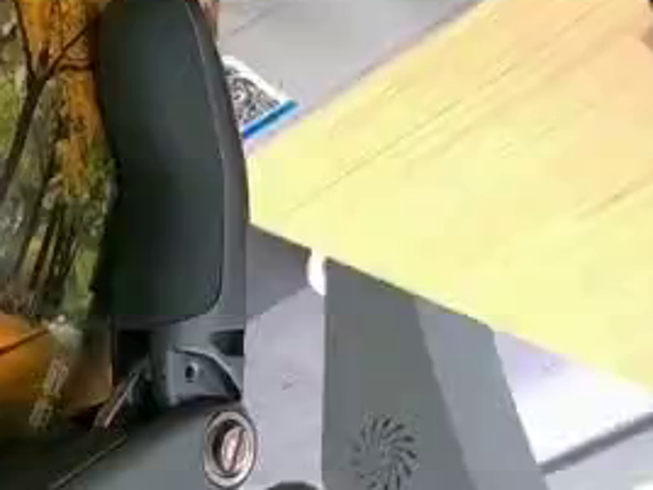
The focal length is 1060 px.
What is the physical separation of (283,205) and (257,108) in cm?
9.0

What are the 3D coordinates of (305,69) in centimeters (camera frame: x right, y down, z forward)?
(-0.5, -3.4, 20.9)

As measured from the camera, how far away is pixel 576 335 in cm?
45.3

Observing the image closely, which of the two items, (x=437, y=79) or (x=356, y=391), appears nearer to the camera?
(x=437, y=79)

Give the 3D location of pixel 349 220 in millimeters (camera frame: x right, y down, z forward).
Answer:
(6, -7, 321)

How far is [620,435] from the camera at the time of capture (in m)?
3.458

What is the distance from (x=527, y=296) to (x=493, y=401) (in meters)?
1.007

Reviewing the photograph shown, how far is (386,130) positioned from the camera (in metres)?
0.287

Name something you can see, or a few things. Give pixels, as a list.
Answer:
- card (25, 188)

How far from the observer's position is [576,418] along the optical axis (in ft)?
10.542

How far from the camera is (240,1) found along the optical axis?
18.7 centimetres

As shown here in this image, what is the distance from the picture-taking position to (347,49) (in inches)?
8.18

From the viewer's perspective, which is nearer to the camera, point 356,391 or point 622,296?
point 622,296

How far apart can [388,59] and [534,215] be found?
153 millimetres

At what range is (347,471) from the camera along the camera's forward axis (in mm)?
1317

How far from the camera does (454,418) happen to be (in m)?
1.272

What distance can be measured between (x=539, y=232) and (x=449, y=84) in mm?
103
